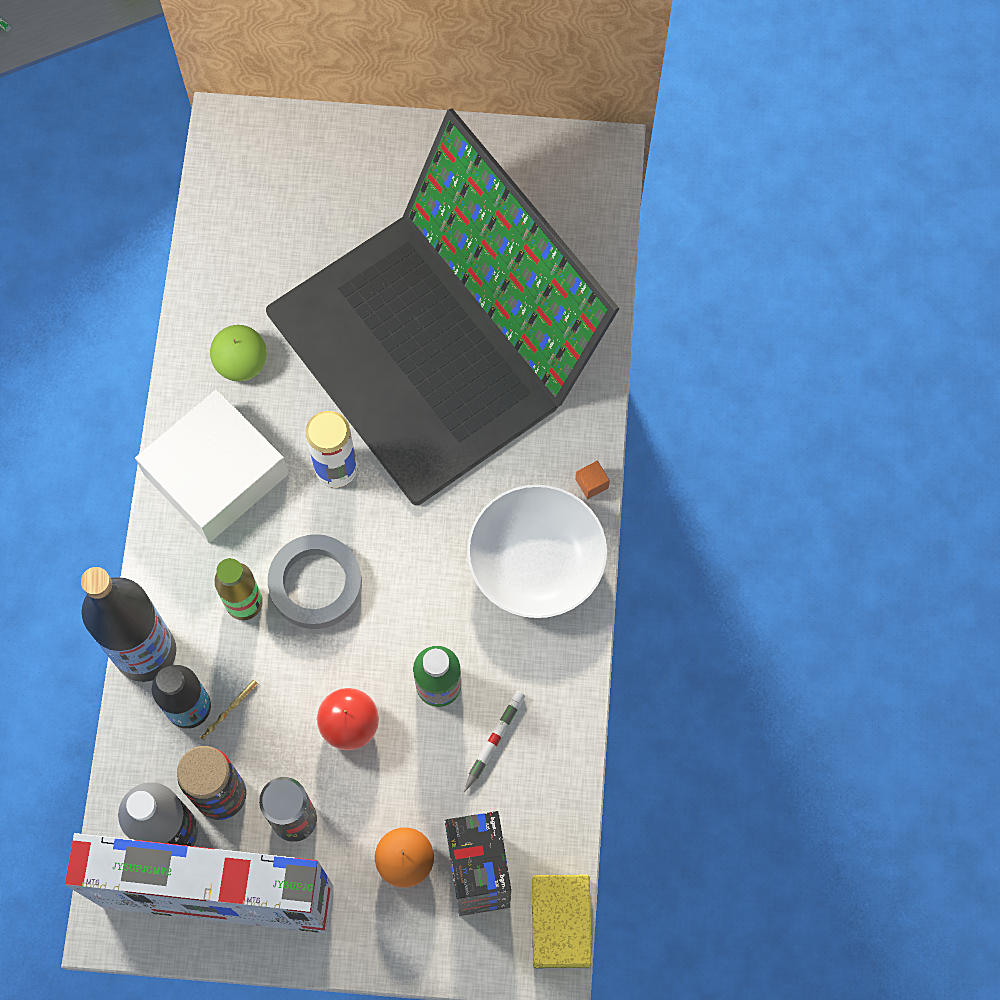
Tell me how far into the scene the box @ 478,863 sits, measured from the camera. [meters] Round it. 2.0m
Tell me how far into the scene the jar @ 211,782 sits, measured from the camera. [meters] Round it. 2.1m
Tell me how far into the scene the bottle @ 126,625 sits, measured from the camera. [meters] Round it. 2.1m
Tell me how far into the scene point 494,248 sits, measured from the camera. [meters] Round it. 2.3m
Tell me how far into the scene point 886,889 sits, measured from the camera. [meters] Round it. 3.0m
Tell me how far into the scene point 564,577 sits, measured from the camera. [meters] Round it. 2.3m
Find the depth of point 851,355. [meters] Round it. 3.3m
